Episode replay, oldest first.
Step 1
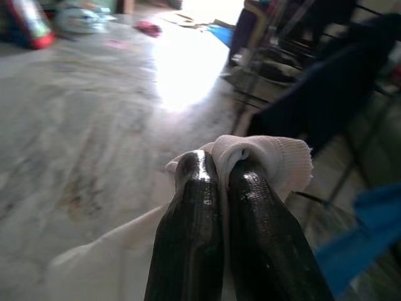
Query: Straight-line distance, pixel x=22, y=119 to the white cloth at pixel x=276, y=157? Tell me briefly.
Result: My estimate is 46.3 inches.
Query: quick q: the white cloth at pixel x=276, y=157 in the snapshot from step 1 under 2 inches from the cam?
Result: No
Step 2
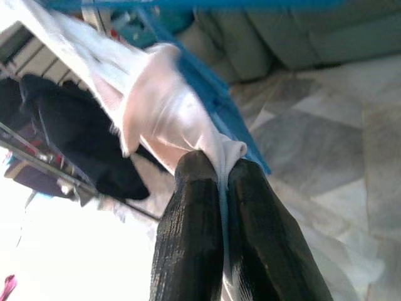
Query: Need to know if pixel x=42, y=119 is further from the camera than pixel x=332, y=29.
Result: No
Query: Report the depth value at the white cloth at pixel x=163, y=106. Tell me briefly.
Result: The depth is 4.1 inches.
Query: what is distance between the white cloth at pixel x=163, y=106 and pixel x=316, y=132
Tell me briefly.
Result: 37.2 inches or so.
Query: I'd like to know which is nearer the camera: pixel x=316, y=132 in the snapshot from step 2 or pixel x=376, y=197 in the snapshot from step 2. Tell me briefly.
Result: Pixel x=376, y=197 in the snapshot from step 2 sits closer.
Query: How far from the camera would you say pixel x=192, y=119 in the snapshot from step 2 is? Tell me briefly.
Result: Depth: 3.8 inches.
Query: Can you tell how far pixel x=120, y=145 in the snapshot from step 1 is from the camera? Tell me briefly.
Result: Approximately 42.1 inches.
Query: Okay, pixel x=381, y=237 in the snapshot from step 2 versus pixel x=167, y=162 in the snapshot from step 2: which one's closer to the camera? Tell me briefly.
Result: Pixel x=167, y=162 in the snapshot from step 2 is closer to the camera.
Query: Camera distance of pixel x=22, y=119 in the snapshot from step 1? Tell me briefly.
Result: 39.1 inches.
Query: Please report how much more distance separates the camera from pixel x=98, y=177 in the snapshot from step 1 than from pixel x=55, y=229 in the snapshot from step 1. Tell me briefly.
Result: Something like 5.5 inches.
